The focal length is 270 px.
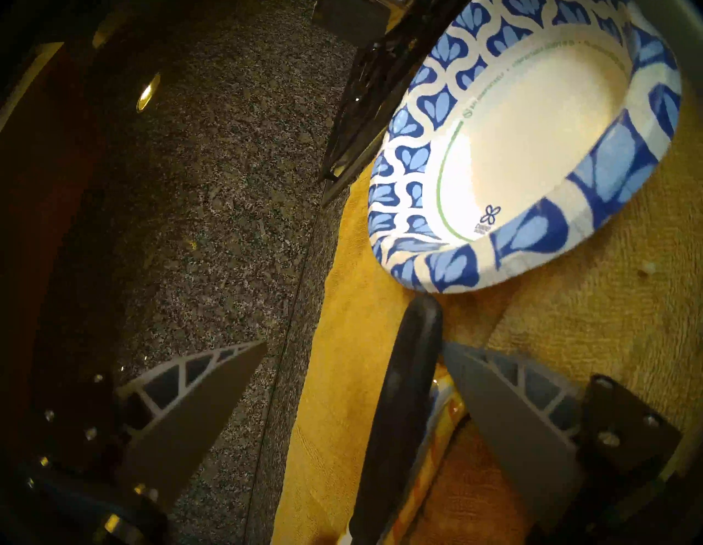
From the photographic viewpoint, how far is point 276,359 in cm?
50.5

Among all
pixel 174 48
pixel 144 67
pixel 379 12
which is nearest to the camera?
pixel 379 12

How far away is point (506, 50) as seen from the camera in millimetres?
127

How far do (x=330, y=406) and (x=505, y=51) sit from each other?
304 mm

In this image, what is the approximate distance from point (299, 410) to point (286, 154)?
1.693 feet

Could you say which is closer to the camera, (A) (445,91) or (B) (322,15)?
(A) (445,91)

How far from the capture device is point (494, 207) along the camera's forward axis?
0.129 m

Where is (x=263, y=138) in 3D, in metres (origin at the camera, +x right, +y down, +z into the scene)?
(-0.193, -0.302, 0.565)

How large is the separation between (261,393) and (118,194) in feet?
1.511

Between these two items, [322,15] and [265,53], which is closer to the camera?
[322,15]

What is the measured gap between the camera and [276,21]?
0.629 meters

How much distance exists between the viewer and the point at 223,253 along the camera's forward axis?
0.496 meters

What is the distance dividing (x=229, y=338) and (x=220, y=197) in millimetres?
275

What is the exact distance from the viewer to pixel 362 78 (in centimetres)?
44.8

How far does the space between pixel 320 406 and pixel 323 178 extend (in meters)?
0.388

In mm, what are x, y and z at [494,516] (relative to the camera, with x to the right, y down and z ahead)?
(54, 92, 80)

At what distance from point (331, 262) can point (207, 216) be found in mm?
283

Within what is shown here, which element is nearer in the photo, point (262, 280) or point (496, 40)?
point (496, 40)

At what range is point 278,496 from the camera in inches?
12.35

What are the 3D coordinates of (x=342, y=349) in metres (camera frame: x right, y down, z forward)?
(-0.008, 0.074, 0.257)

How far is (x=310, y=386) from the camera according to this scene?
31.3cm

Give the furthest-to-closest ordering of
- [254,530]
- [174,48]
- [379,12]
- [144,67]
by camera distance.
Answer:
[174,48]
[144,67]
[254,530]
[379,12]

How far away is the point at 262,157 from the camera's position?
0.558m
